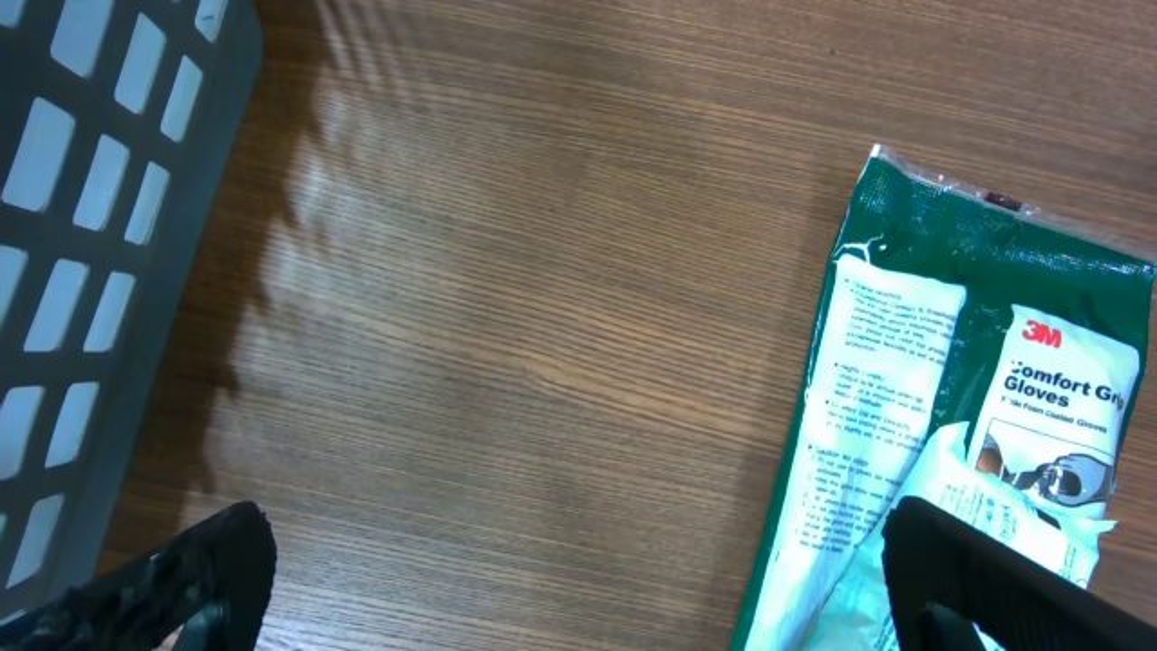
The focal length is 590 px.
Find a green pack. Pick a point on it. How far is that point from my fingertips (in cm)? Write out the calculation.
Where the fingertips would meet: at (568, 535), depth: about 9.5 cm
Green pack: at (982, 331), depth: about 22.9 cm
Forward = object depth - fingertip depth = 22.9 - 9.5 = 13.4 cm
Right of the fingertips: about 16.2 cm
Down from the fingertips: about -3.2 cm
Total distance = sqrt(forward^2 + right^2 + down^2) = sqrt(13.4^2 + 16.2^2 + (-3.2)^2) = 21.3 cm
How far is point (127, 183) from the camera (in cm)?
17.7
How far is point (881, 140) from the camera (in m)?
0.249
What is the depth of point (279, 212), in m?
0.241
